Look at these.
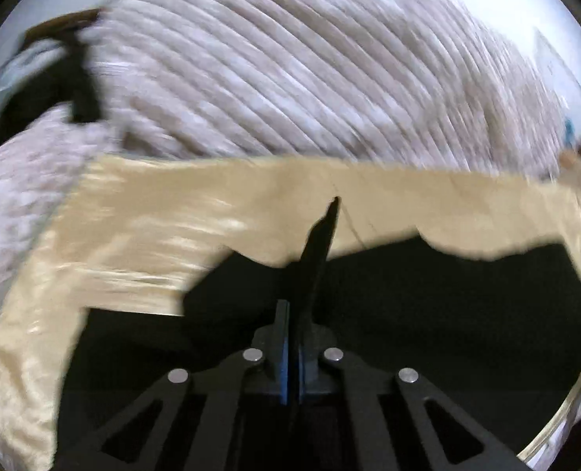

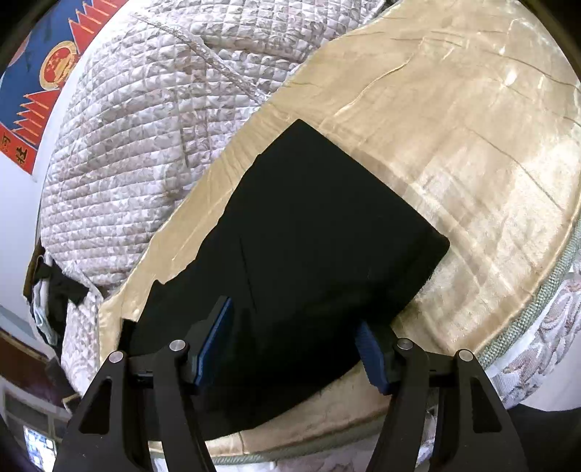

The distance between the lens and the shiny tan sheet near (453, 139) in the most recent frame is 3.8 in.
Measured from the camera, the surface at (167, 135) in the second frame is 15.4 in away.
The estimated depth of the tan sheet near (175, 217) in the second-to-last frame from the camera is 10.4 in.
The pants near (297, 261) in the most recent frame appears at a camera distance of 4.9 in.
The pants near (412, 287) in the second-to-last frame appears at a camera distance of 7.4 in.
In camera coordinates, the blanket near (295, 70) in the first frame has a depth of 14.2 in.
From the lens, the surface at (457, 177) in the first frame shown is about 14.9 in away.
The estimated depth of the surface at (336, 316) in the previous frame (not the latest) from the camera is 6.8 in.
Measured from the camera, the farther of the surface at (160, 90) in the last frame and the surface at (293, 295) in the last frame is the surface at (160, 90) in the last frame.
